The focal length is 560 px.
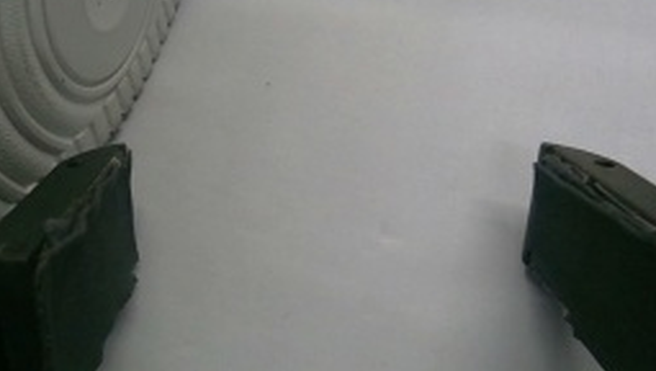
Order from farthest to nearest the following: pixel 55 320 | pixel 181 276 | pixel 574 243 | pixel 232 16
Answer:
pixel 232 16
pixel 181 276
pixel 574 243
pixel 55 320

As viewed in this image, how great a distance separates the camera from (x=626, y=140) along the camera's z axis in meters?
0.123

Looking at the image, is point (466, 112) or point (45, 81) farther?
point (466, 112)

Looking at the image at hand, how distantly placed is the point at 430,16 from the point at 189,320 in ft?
0.292

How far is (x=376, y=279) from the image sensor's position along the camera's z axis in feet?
0.350

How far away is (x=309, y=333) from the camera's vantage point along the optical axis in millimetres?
102

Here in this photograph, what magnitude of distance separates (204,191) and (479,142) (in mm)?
58

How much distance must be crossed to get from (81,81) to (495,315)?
86mm

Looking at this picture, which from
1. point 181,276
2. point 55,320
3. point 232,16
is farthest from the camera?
point 232,16

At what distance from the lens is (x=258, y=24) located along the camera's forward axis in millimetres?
131

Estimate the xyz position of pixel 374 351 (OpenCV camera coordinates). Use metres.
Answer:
(0.008, 0.029, 0.101)

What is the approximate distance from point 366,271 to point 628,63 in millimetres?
80

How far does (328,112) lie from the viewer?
12.2 centimetres

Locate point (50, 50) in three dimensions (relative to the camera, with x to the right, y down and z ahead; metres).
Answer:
(-0.045, -0.022, 0.086)

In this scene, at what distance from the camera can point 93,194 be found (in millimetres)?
72

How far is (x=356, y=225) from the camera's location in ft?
0.364

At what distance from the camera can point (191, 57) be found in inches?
4.95

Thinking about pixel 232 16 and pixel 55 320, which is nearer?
pixel 55 320

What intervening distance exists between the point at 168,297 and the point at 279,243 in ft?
0.075

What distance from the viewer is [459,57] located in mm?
130

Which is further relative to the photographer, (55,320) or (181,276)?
(181,276)

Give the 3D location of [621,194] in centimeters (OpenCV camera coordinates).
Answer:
(3.8, 0.1, 7.7)
